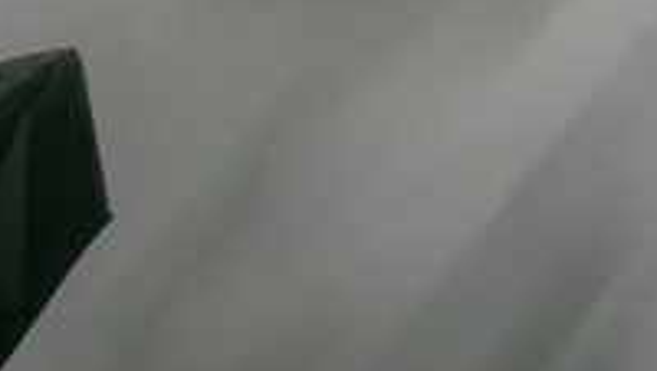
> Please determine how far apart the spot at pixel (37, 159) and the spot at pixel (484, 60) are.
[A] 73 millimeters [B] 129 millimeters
A
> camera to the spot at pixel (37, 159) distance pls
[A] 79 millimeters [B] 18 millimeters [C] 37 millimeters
A
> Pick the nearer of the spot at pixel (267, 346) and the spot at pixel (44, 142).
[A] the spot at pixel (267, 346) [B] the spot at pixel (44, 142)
B
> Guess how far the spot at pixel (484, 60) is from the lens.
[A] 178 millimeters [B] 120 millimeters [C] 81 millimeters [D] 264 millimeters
B
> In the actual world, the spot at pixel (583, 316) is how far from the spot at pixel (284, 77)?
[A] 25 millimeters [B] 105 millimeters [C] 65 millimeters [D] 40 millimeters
C
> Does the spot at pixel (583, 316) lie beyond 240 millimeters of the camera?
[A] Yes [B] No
B
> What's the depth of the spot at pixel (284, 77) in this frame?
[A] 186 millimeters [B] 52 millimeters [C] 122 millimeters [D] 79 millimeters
C
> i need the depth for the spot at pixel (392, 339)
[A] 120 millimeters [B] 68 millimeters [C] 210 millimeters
A
